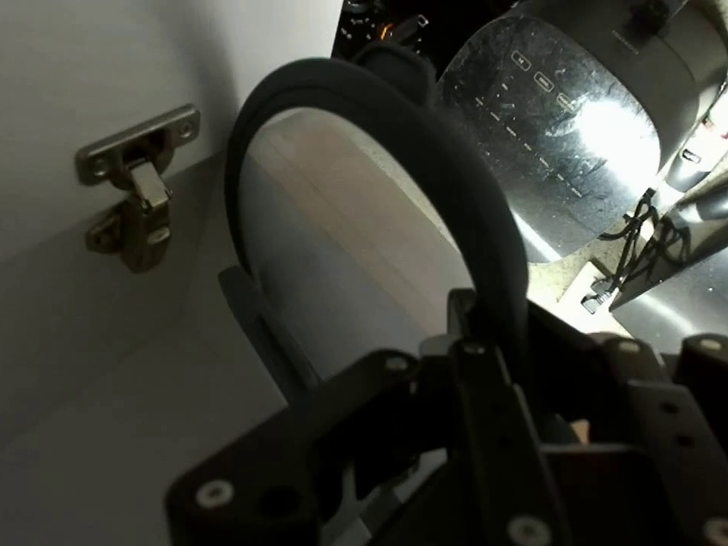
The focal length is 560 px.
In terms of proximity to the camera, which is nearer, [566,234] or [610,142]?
[610,142]

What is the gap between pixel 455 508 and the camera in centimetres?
8.4

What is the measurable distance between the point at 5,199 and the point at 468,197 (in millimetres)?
188

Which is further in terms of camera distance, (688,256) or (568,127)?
(688,256)

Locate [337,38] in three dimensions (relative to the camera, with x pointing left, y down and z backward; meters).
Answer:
(0.030, -0.276, -0.658)

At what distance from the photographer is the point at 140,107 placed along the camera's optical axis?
9.70 inches

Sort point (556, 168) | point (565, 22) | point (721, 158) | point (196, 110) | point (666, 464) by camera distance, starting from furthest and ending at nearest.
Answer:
point (721, 158)
point (556, 168)
point (565, 22)
point (196, 110)
point (666, 464)

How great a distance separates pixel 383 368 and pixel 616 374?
0.05m

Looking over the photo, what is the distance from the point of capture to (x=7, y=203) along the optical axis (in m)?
0.23

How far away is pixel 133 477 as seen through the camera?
463mm

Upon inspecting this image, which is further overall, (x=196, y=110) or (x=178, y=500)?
(x=196, y=110)

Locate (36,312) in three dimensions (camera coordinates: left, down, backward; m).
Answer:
(0.181, 0.022, -0.320)

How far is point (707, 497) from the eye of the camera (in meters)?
0.07

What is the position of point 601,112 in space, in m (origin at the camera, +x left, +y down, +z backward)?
(-0.239, -0.161, -0.547)

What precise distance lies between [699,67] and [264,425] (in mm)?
701

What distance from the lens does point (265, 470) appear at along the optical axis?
0.299 feet

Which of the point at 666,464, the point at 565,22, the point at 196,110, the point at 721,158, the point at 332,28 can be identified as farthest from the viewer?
the point at 721,158

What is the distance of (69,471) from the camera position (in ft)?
1.47

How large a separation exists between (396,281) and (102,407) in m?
0.31

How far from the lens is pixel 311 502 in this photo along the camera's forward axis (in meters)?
0.09

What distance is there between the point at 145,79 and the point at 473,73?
1.475ft

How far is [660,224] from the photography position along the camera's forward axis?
83.9 cm

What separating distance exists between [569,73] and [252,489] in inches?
22.07
